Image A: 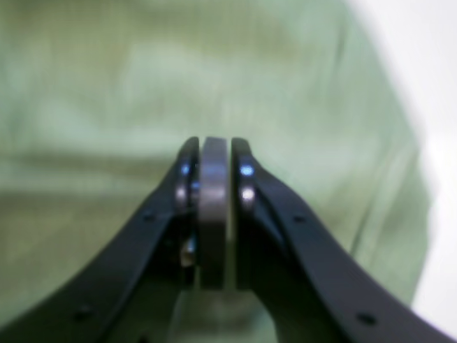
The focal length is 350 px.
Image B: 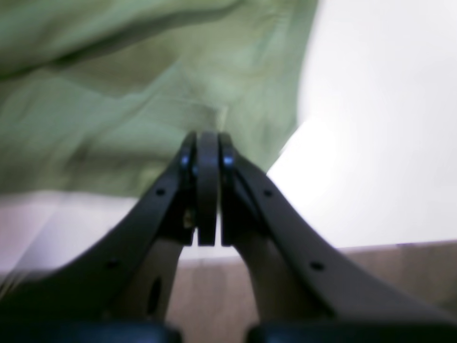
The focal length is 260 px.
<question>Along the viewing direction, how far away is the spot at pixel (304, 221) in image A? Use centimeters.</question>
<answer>7.8</answer>
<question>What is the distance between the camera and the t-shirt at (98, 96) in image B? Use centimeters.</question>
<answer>20.2</answer>
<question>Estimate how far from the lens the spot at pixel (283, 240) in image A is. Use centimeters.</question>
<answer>7.5</answer>
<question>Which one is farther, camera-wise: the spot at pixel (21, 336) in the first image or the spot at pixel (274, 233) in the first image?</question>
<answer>spot at pixel (274, 233) in the first image</answer>
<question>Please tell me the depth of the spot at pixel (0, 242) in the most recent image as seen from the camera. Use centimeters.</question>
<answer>22.5</answer>
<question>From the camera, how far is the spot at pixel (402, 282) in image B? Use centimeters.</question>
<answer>117.9</answer>
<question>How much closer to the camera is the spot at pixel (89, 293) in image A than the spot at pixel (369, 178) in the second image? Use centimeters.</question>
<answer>20.2</answer>
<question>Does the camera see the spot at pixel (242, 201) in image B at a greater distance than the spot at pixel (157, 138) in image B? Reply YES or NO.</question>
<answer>NO.</answer>
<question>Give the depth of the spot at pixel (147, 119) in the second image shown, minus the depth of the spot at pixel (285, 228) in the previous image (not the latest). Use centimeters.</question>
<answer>13.2</answer>
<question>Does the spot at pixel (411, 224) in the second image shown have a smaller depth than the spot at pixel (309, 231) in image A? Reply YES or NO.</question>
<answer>NO.</answer>
